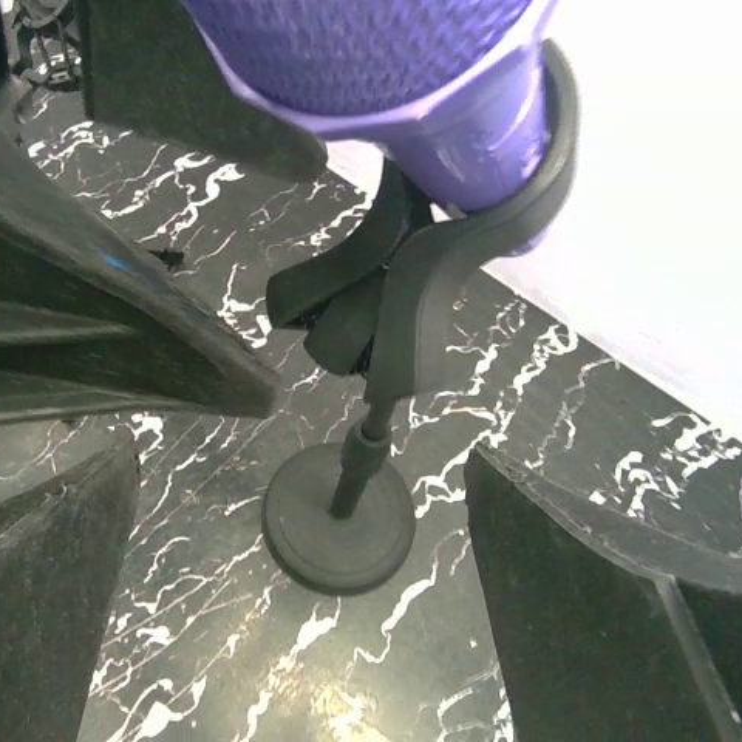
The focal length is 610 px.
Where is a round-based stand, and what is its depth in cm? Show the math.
Position in the image: (333, 555)
Edges: (265, 497), (409, 546)
Size in pixels = sqrt((409 - 265)^2 + (546 - 497)^2) = 152 px
Physical size: about 10.9 cm
Depth = focal length * physical size / size in pixels = 610 * 10.9 / 152 = 43.7 cm
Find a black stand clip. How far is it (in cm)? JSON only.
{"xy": [371, 300], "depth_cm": 16.1}
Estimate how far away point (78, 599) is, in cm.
11.1
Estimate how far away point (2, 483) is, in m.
0.43
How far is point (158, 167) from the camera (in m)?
0.60
